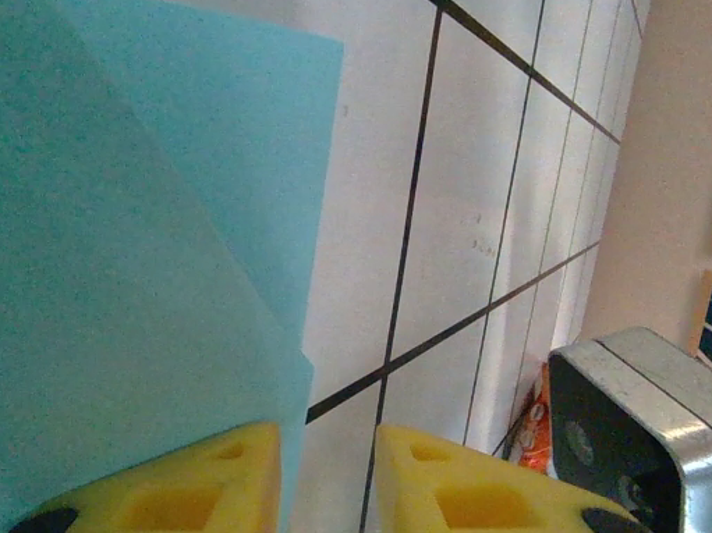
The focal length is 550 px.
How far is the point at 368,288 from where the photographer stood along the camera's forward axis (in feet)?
0.456

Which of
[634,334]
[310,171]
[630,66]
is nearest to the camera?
[310,171]

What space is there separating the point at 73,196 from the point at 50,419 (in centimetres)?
2.7

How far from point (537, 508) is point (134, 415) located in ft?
0.171

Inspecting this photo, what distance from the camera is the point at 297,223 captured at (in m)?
0.105

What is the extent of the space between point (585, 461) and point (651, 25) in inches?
23.94

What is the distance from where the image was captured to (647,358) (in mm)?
119

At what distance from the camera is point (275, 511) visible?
8.8cm

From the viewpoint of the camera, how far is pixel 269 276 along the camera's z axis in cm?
10.3

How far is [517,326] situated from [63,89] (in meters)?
0.281

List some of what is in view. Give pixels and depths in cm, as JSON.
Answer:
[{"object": "paper", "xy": [85, 262], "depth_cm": 6.5}]

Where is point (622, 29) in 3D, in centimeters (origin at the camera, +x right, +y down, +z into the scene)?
(19.8, -17.6, 41.6)

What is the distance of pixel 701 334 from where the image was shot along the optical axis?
0.612m

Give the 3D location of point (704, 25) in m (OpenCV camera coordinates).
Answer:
(0.354, -0.246, 0.574)

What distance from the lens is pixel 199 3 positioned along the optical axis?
0.241ft

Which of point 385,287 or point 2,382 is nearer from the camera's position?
point 2,382

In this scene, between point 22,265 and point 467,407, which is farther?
point 467,407

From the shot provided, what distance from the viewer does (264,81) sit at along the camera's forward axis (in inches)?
3.44
